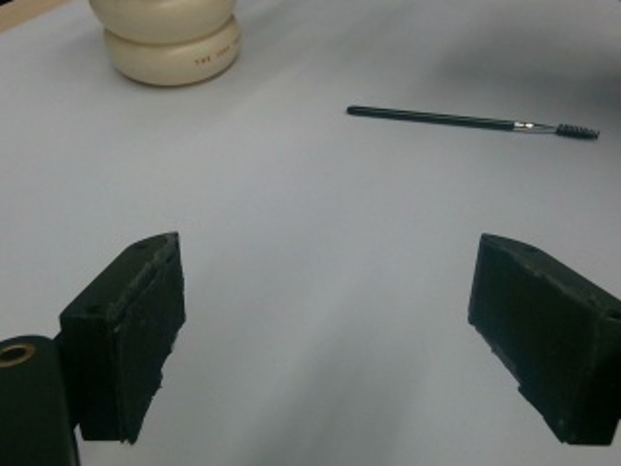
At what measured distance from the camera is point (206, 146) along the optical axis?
271 millimetres

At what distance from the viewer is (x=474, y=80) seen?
13.13 inches

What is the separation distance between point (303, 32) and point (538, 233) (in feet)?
0.833

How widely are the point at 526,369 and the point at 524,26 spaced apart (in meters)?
0.404

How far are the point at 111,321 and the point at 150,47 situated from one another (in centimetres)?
27.3

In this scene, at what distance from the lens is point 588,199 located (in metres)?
0.261

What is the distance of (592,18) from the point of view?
0.405 metres

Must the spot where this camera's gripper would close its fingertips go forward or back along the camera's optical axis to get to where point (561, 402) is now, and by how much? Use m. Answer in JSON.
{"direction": "back", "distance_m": 0.037}

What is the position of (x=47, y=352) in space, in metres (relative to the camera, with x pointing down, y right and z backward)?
(0.018, -0.040, -0.061)

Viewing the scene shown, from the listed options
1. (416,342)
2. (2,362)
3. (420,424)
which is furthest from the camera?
(416,342)

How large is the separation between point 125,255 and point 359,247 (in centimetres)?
15.9

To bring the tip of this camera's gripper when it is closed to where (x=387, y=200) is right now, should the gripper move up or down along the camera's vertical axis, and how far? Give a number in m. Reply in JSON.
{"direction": "up", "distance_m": 0.026}

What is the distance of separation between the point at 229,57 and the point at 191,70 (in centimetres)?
3.5

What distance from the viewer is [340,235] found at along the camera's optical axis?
23.3 cm

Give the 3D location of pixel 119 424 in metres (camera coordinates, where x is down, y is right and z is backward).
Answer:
(0.031, -0.031, -0.067)

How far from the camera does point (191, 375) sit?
0.180 meters

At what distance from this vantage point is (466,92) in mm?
323

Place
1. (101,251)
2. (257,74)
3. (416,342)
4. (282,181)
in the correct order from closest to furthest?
(416,342)
(101,251)
(282,181)
(257,74)

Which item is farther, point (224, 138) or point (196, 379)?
point (224, 138)

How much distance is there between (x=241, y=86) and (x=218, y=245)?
0.483 feet

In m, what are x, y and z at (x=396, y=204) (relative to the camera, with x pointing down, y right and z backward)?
(-0.016, 0.050, -0.249)

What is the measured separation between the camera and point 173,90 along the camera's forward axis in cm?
30.7

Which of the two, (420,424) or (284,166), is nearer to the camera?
(420,424)

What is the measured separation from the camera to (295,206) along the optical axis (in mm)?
243

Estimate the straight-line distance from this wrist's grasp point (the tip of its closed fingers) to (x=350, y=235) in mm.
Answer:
121

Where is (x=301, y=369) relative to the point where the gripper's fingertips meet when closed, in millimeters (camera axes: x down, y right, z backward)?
(53, -8, -72)

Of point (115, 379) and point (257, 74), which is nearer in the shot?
point (115, 379)
